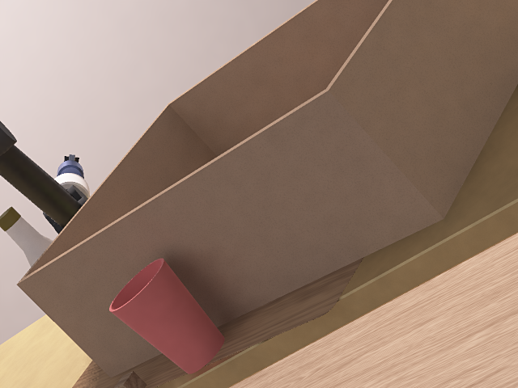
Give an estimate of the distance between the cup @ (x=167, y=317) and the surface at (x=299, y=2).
About 4.23 m apart.
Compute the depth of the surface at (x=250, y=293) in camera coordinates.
Looks like 1.53 m.
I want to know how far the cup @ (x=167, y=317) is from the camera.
I'd say 1.50 m.
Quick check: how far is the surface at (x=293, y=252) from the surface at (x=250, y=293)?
Just about 0.10 m.
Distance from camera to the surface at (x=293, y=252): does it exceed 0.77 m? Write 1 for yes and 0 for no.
1
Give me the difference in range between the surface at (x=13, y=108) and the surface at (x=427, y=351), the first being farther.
Close to 1.59 m.
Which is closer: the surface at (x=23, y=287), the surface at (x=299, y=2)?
Pretty sure it's the surface at (x=23, y=287).
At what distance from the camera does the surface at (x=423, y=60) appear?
Estimated at 1.41 m.
